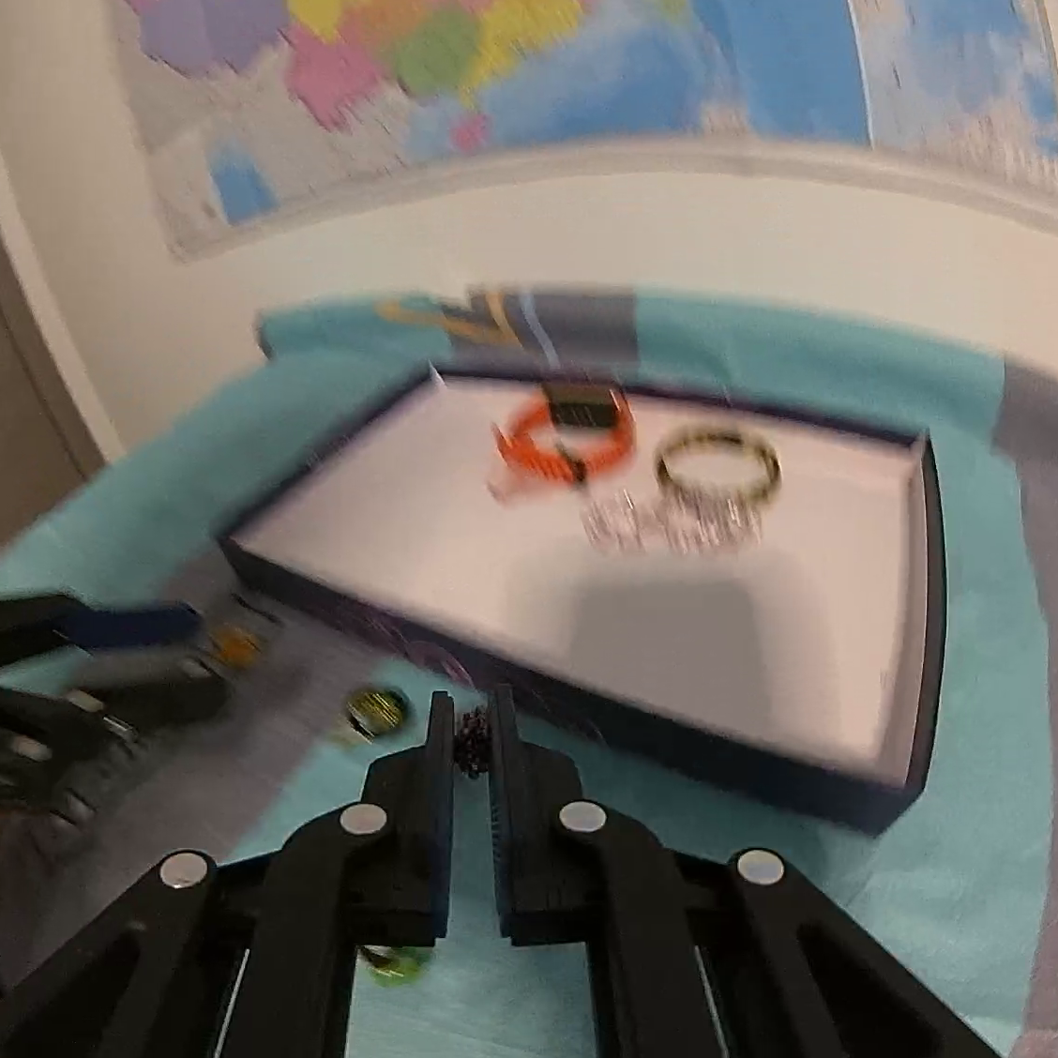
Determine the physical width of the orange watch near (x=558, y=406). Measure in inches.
2.9
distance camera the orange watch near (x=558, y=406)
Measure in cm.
30.5
